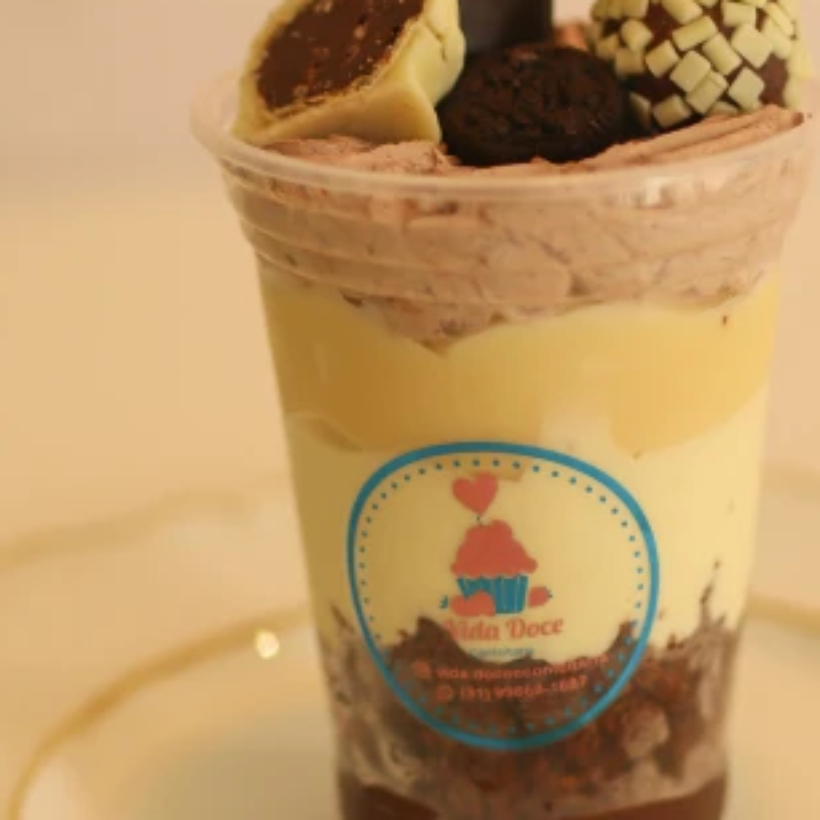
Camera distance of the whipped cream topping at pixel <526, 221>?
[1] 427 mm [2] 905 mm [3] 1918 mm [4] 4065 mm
1
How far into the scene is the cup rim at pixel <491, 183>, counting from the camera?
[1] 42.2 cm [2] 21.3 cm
1
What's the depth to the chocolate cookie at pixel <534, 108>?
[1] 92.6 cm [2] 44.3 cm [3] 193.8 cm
2
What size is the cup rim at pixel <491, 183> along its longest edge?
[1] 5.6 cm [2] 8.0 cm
2
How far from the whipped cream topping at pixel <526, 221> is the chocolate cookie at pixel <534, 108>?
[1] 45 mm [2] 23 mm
2
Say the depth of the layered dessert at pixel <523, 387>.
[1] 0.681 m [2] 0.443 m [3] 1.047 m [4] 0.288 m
2
